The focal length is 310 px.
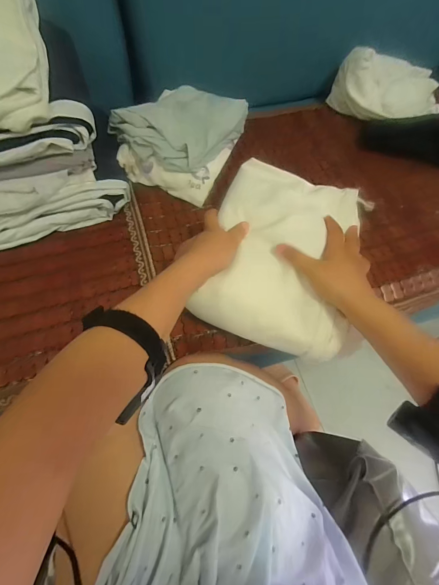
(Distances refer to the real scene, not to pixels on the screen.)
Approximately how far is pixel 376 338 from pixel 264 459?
19.2 centimetres

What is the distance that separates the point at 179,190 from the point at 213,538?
1.608 feet

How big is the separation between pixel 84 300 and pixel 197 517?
0.319 meters

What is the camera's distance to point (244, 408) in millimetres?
401

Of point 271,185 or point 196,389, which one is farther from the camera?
point 271,185

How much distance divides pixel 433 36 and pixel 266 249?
873 millimetres

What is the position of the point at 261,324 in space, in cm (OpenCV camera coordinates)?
(5.1, 4.0, 37.9)

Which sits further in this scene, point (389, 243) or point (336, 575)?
point (389, 243)

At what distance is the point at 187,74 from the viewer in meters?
0.679

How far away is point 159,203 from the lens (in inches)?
21.52

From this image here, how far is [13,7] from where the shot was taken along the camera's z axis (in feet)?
1.382

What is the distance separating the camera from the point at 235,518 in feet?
1.095

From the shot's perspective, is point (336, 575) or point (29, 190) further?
point (29, 190)

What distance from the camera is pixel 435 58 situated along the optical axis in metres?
0.796

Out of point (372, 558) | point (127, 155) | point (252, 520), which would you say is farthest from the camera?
point (127, 155)

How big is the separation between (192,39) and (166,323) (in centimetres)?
65.0

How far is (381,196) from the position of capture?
0.578 meters

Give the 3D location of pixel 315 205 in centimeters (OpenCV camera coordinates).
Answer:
(13.9, -12.7, 45.3)

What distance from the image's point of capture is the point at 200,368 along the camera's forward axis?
0.404 meters

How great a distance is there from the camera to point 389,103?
63.1cm

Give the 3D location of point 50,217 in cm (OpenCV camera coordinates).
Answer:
(-26.9, -11.9, 49.5)

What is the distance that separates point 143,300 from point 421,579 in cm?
50.2

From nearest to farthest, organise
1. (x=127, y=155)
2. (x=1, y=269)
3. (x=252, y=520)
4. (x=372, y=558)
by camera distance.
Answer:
(x=252, y=520), (x=372, y=558), (x=1, y=269), (x=127, y=155)
